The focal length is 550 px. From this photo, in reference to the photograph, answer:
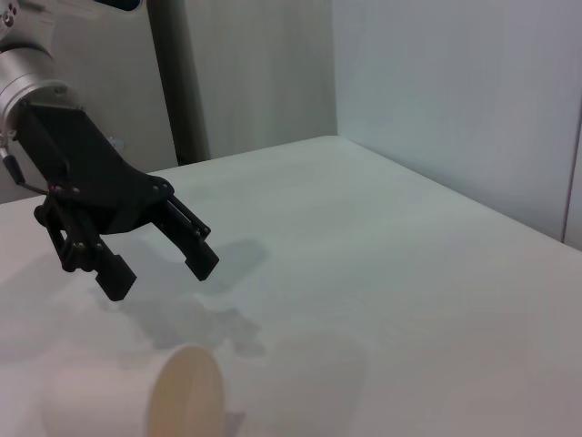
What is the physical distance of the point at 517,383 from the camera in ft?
1.125

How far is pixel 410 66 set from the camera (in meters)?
0.620

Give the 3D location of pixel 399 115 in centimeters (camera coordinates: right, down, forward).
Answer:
(12.3, -12.6, 66.3)

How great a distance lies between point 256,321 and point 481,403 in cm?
16.5

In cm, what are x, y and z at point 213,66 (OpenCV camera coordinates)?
(-23.9, -43.8, 157.3)

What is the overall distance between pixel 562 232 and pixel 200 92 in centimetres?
143.6

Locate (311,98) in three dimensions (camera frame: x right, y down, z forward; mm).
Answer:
(28, -239, 1089)

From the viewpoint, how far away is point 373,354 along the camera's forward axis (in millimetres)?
373

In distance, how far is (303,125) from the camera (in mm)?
1156

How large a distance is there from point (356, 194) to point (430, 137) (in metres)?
0.106

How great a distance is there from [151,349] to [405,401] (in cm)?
17.9

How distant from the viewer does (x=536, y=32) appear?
46.5cm

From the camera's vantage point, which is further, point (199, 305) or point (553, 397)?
point (199, 305)

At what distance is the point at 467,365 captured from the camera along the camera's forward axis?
0.359m

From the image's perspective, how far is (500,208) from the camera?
56.0cm

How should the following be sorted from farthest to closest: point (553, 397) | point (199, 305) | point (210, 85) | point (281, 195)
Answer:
1. point (210, 85)
2. point (281, 195)
3. point (199, 305)
4. point (553, 397)

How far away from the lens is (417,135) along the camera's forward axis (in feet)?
2.112

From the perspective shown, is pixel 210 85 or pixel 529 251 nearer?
pixel 529 251

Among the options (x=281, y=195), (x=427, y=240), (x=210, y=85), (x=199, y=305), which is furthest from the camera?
(x=210, y=85)

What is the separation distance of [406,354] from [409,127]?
35.1 centimetres

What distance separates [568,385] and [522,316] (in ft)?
0.231

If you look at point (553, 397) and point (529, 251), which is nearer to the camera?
point (553, 397)

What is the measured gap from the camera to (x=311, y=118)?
1.112 m
